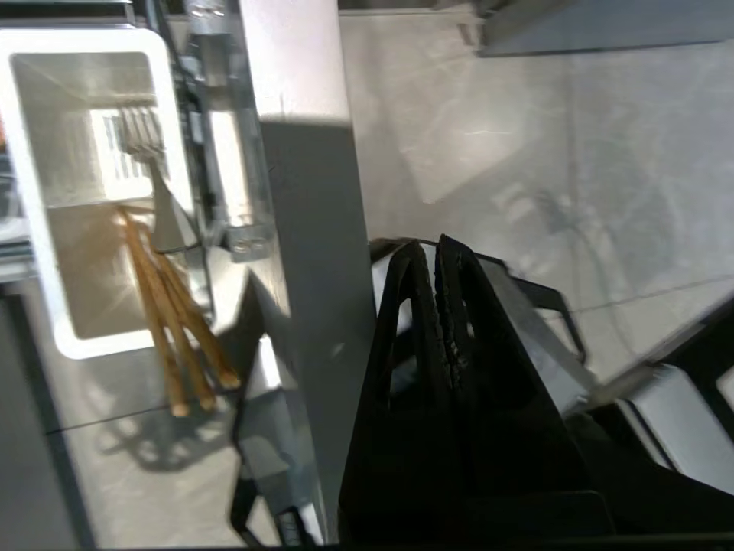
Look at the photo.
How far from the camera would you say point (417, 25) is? ~88.8 cm.
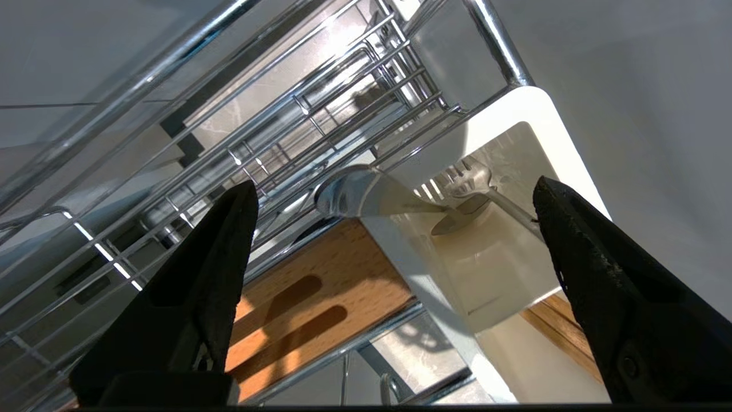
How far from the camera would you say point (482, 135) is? ~13.0 cm.
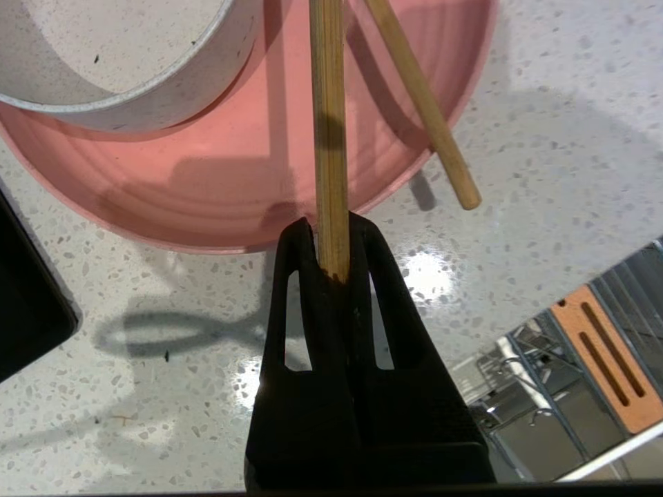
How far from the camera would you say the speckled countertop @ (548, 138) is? ~20.8 cm.
